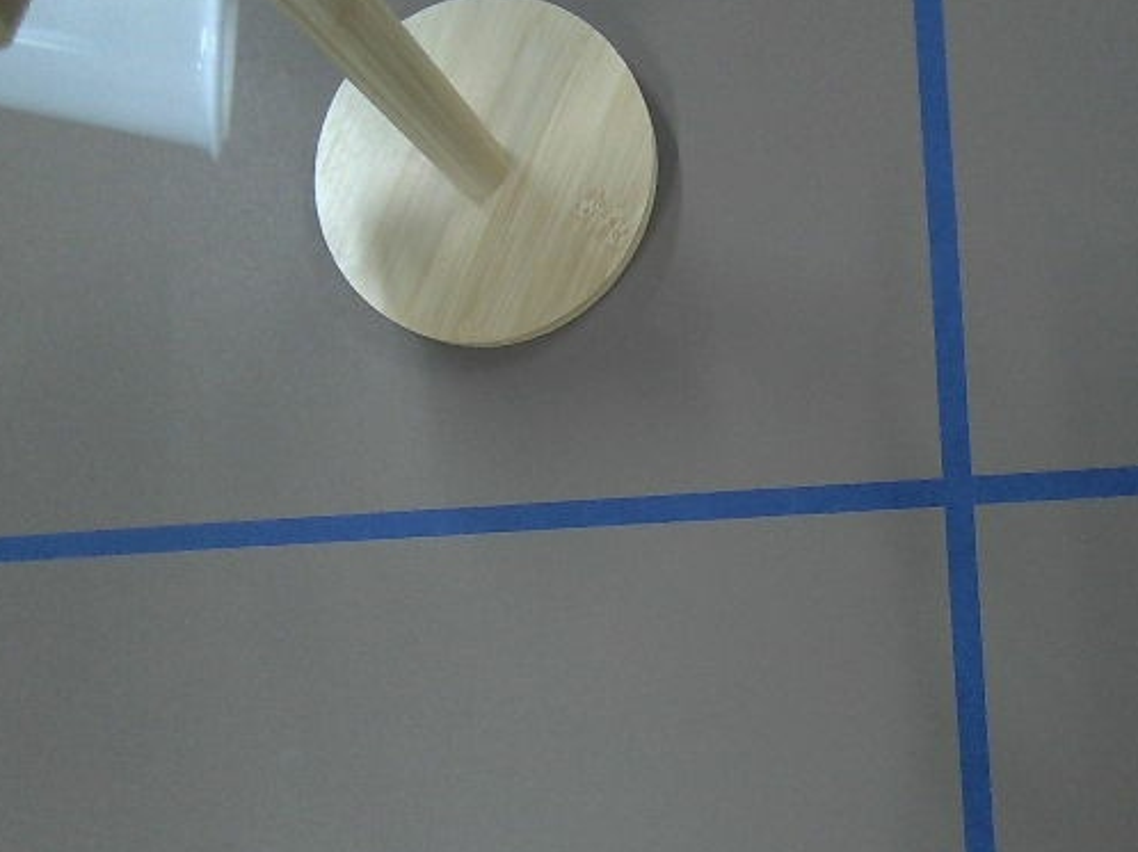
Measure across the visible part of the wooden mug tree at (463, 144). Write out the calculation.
True size: about 12.3 cm
Edges: (317, 181), (643, 100)
Apparent size = sqrt((643 - 317)^2 + (181 - 100)^2) = 336 px
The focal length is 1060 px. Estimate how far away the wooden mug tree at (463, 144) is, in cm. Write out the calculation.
Distance = focal length * true size / apparent size = 1060 * 12.3 / 336 = 38.8 cm
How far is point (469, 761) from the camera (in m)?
0.389
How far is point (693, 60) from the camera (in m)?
0.386
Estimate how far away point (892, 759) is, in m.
0.369
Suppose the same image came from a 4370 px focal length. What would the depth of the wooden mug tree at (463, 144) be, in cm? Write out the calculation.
Distance = focal length * true size / apparent size = 4370 * 12.3 / 336 = 160.0 cm
